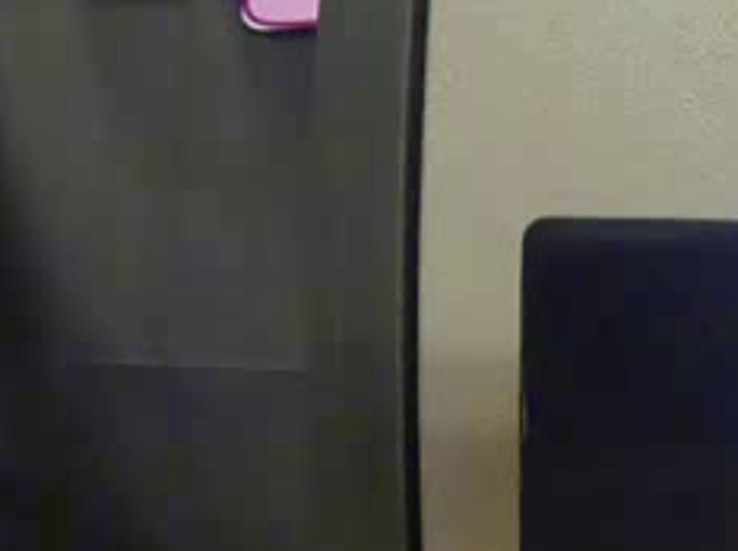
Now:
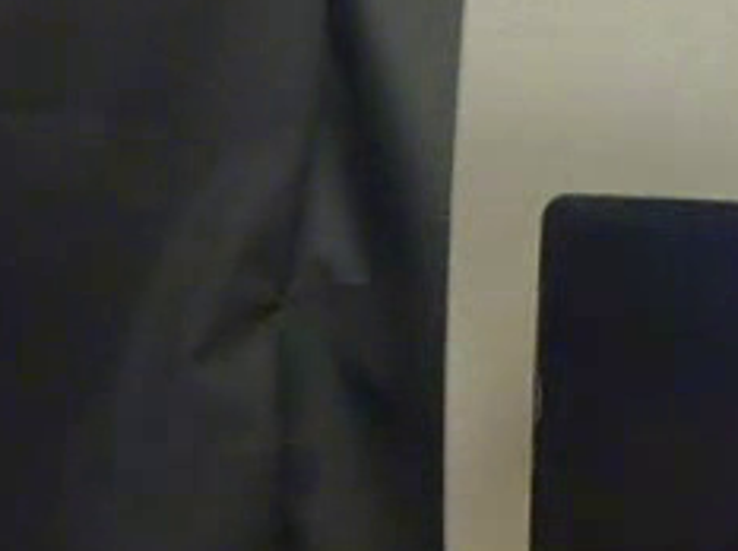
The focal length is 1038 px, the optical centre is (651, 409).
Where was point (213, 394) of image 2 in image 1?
out of view
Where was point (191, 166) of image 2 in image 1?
out of view
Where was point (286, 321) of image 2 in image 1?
out of view
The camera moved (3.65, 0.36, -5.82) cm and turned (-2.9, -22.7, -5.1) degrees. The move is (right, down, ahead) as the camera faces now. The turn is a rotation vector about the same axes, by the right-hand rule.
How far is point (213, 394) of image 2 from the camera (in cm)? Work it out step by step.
Match in image 1: out of view, so can't triangulate
Estimated depth ≈ 115.9 cm
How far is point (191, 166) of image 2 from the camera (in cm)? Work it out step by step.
Match in image 1: out of view, so can't triangulate
Estimated depth ≈ 113.8 cm
